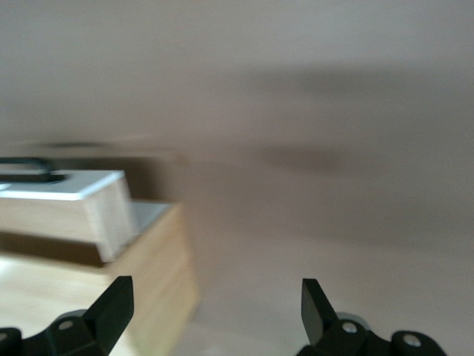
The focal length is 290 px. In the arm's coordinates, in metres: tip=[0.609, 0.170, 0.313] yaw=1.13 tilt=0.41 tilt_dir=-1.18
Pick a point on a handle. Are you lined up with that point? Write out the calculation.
Handle: pixel (47, 176)
Where the gripper would land: (286, 138)
Error right in the image ≈ -0.306 m
Error up in the image ≈ -0.031 m
Image right, in the arm's axes = (cos(yaw), sin(yaw)) = (cos(1.13), sin(1.13)) = (0.427, 0.904)
Image up, in the arm's axes = (-sin(yaw), cos(yaw)) = (-0.904, 0.427)
Move = error right × image right + error up × image up = -0.306 × (0.427, 0.904) + (-0.031) × (-0.904, 0.427) = (-0.103, -0.290) m
New position = tip + move = (0.609, 0.170) + (-0.103, -0.290) = (0.506, -0.120) m
Length of the move = √((-0.103)² + (-0.290)²) = 0.308 m
Lined up (within 0.02 m)? 0.308 ≥ 0.02, so no
